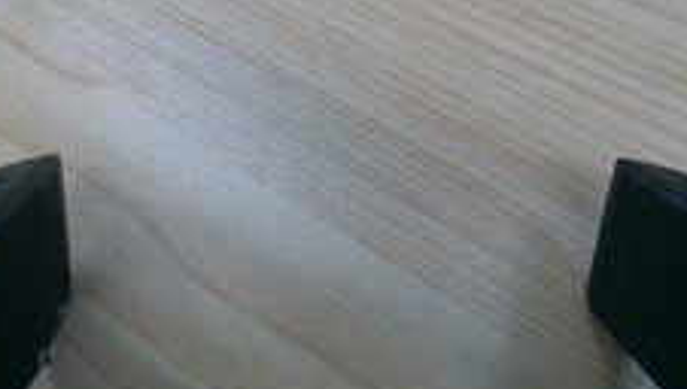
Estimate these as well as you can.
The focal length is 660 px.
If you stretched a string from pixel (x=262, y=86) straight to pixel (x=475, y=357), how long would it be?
Approximately 56 millimetres.
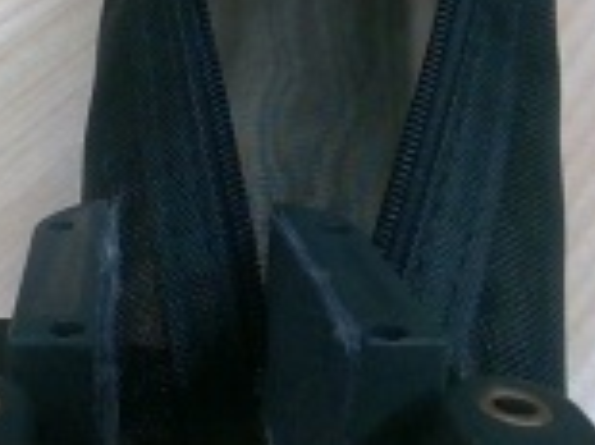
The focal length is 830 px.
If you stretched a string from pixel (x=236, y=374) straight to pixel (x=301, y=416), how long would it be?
Approximately 18 millimetres.
